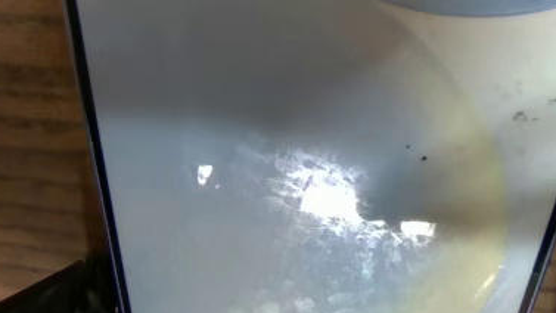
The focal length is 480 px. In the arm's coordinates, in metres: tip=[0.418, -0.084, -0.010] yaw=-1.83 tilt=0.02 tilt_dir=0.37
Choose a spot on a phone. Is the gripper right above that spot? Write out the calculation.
Phone: at (350, 6)
Where the gripper would land: (341, 283)
Offset right in the picture: about 0.002 m
Offset up in the picture: about 0.056 m
Picture right, in the arm's axes = (cos(yaw), sin(yaw)) = (cos(-1.83), sin(-1.83)) = (-0.256, -0.967)
Picture up, in the arm's axes = (-sin(yaw), cos(yaw)) = (0.967, -0.256)
Move = offset right * picture right + offset up * picture up = 0.002 * (-0.256, -0.967) + 0.056 * (0.967, -0.256) = (0.054, -0.016) m
Target = tip + move = (0.418, -0.084) + (0.054, -0.016) = (0.472, -0.100) m
Distance to move = sqrt(0.054^2 + (-0.016)^2) = 0.056 m
Lined up (within 0.02 m)? 0.056 >= 0.02, so no
